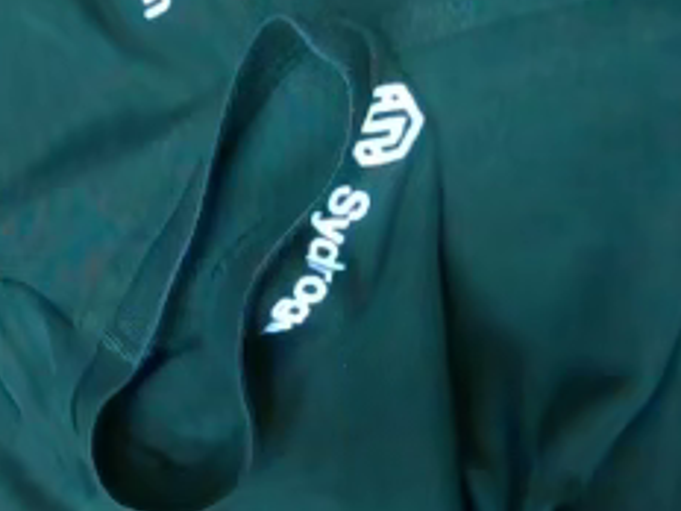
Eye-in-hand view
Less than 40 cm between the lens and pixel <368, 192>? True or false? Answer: true
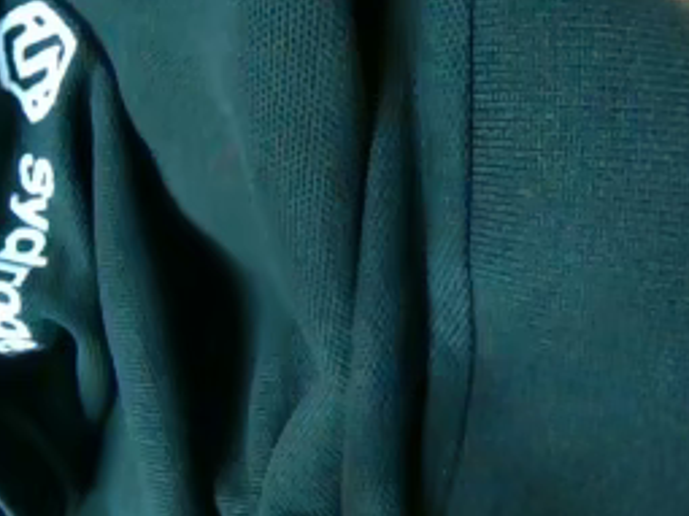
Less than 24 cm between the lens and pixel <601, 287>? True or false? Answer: true
